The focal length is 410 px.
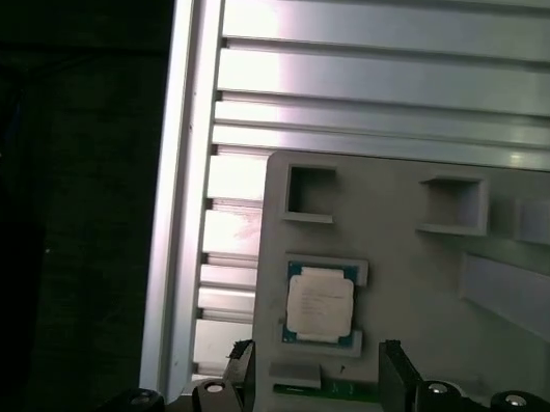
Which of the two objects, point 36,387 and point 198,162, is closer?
point 198,162

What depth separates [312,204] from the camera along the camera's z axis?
0.291 metres

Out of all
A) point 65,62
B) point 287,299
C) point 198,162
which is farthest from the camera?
point 65,62

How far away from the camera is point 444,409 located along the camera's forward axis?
10.6 cm

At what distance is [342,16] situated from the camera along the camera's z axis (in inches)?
11.61

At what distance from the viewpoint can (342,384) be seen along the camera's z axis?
11.13 inches

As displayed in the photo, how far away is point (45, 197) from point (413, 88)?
45.87 inches

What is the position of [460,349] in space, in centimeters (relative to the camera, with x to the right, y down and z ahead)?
(12.9, 10.0, 28.3)

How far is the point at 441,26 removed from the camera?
28.9 cm

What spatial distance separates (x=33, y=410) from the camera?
3.871 feet

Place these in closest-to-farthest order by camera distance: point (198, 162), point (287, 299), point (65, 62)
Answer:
1. point (287, 299)
2. point (198, 162)
3. point (65, 62)

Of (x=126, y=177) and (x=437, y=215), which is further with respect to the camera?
(x=126, y=177)

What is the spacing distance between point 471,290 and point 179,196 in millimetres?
213

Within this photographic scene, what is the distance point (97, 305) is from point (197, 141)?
101.7 centimetres

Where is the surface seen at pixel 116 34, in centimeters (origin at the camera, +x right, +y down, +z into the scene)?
(-44.6, -48.3, 115.9)

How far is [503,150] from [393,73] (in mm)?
97

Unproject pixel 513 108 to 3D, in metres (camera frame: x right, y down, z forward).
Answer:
(0.172, -0.070, 0.285)

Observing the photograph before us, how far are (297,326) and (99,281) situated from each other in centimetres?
102.9

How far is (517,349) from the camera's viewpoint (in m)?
0.280

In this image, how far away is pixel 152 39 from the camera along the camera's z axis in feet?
3.769

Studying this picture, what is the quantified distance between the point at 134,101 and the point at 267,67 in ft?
3.147

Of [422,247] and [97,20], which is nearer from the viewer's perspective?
[422,247]

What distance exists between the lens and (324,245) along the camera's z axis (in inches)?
11.40
